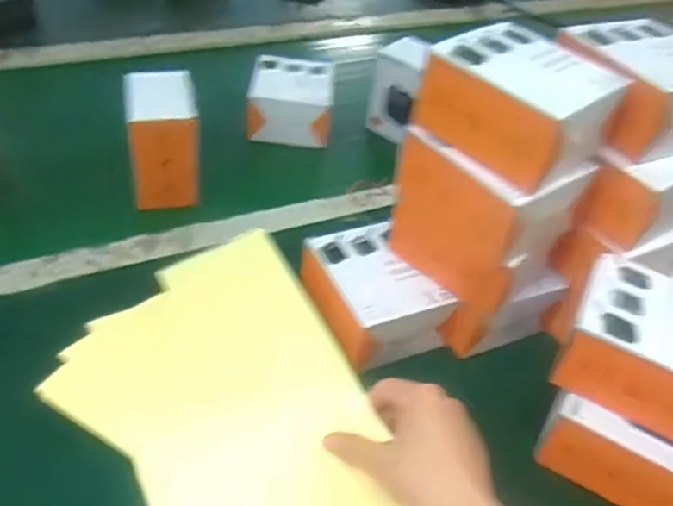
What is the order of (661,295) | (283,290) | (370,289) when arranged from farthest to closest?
(283,290)
(370,289)
(661,295)

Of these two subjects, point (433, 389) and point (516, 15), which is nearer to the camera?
point (433, 389)

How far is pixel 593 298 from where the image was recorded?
1.590 feet

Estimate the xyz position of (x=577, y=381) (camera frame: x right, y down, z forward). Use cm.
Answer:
(17.8, 9.5, 48.6)

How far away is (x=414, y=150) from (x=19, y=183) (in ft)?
1.684

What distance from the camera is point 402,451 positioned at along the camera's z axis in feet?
1.468

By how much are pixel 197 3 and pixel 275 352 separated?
0.852 meters

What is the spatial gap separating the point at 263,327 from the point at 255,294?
0.108ft

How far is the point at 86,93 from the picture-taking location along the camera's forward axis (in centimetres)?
80.9

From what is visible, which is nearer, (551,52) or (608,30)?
(551,52)

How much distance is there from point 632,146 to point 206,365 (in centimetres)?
40.0

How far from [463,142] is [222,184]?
406mm

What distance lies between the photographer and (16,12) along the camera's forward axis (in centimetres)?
94.5

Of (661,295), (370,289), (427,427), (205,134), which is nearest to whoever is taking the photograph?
(427,427)

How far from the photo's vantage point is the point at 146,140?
0.651m

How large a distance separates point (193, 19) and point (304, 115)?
561 millimetres

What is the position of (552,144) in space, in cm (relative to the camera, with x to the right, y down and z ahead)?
(14.3, -7.2, 43.2)

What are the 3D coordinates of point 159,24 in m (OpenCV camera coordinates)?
(-0.335, -0.433, 1.218)

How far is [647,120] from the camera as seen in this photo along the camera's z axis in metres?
0.489

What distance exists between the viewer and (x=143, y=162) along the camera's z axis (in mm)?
661

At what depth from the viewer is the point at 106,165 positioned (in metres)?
0.852

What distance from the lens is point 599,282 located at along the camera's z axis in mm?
496

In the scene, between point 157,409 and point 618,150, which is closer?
point 618,150
